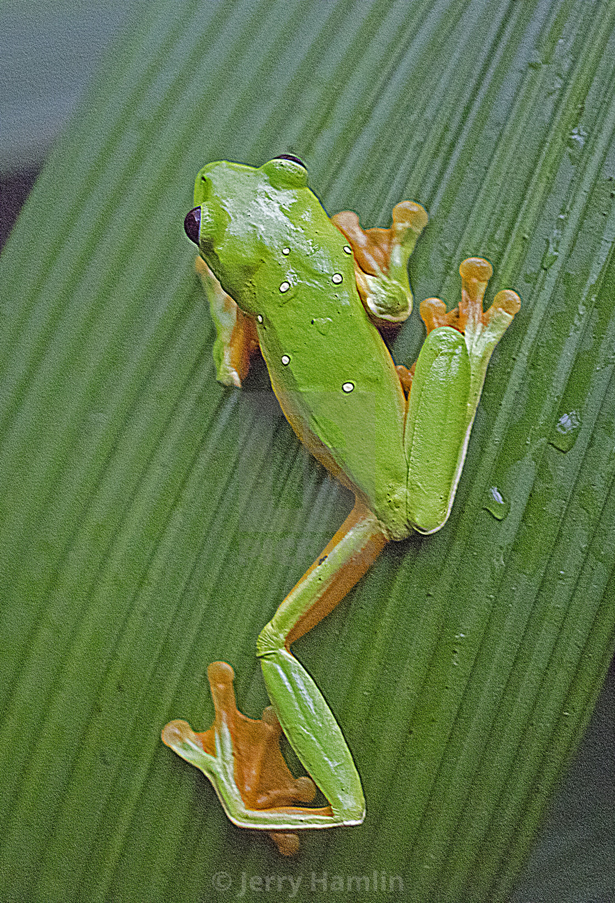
i need the depth for the frog at (x=345, y=430)
[meters]
roughly 0.096 meters
